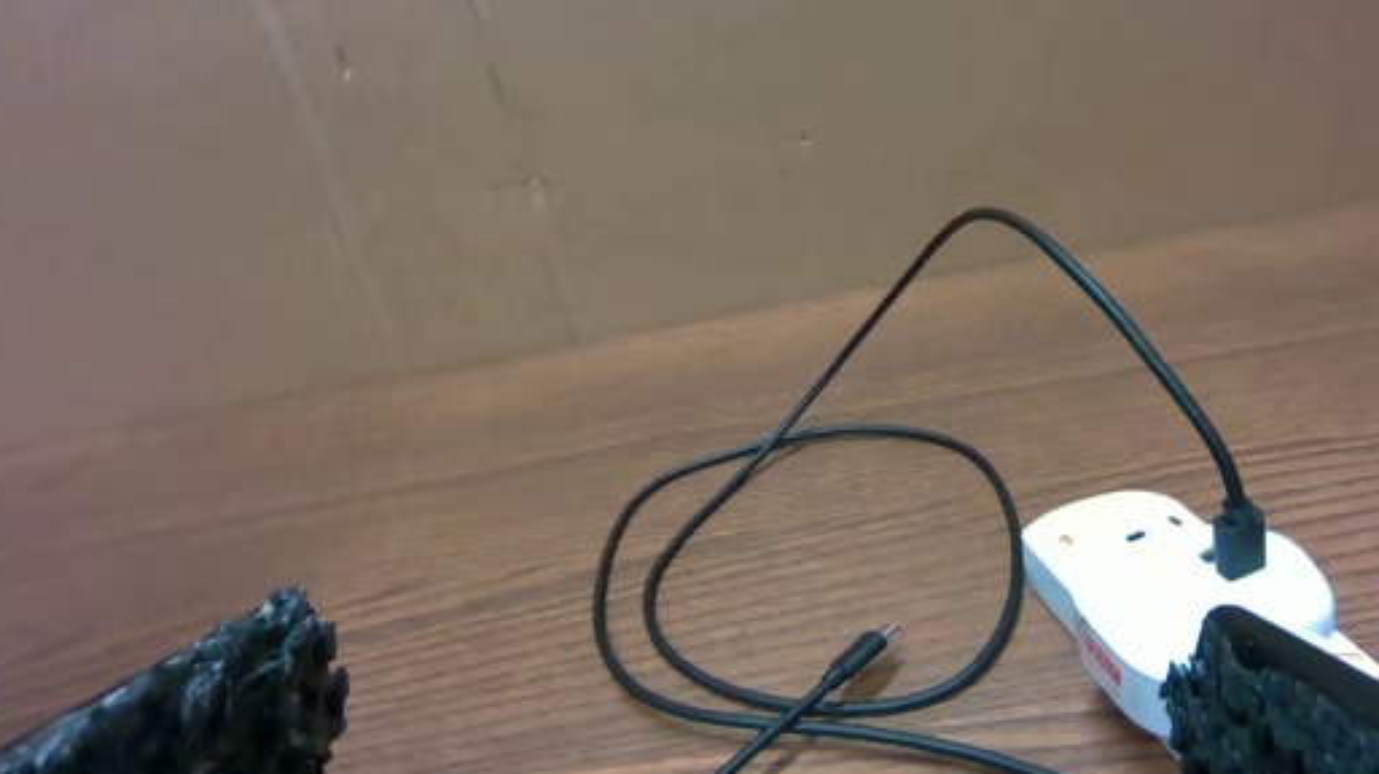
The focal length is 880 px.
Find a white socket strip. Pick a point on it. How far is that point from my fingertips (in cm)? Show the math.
Where the fingertips would meet: pixel (770, 647), depth ≈ 9.5 cm
White socket strip: pixel (1116, 579), depth ≈ 27.0 cm
Ahead = object depth - fingertip depth = 27.0 - 9.5 = 17.5 cm
Right of the fingertips ≈ 10.7 cm
Down from the fingertips ≈ 4.4 cm
Distance = √(ahead² + right² + down²) = √(17.5² + 10.7² + 4.4²) = 21.0 cm
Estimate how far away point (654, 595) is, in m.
0.380
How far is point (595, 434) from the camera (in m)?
0.522
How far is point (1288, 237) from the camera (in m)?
0.565
